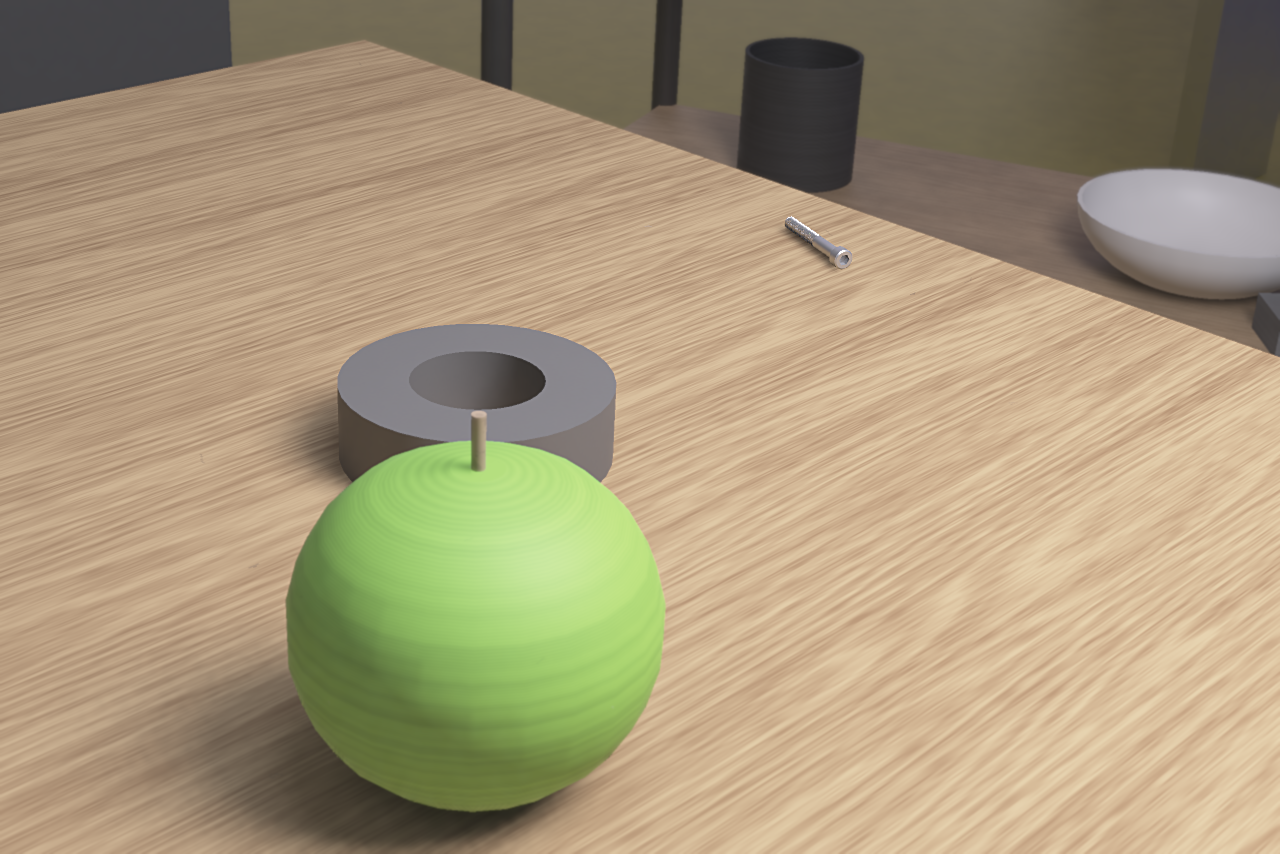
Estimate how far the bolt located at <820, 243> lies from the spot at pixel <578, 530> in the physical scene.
~28.3 centimeters.
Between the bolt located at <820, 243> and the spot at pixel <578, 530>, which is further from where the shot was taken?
The bolt located at <820, 243>.
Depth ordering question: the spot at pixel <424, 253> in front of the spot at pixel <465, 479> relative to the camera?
Nope.
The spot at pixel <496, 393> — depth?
~46.6 centimeters.
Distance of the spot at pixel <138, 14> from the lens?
~81.9 centimeters.
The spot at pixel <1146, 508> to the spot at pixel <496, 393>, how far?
~15.7 centimeters.
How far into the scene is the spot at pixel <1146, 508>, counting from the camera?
~44.6 centimeters.
